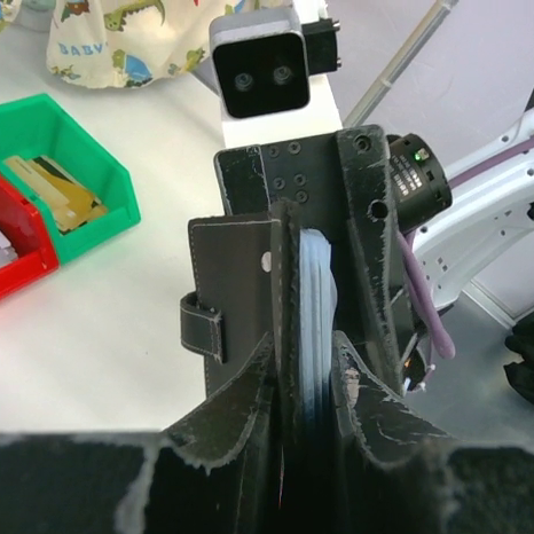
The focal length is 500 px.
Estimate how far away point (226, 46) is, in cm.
21.1
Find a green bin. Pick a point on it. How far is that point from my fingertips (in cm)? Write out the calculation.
Where the fingertips would meet: at (305, 338), depth ~ 14.9 cm
Green bin: at (25, 128), depth ~ 57.6 cm
Ahead = object depth - fingertip depth = 57.6 - 14.9 = 42.7 cm
Right of the fingertips ~ -33.4 cm
Down from the fingertips ~ -19.2 cm
Total distance = sqrt(ahead**2 + right**2 + down**2) = sqrt(42.7**2 + (-33.4)**2 + (-19.2)**2) = 57.5 cm
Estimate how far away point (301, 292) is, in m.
0.108
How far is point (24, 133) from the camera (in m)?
0.577
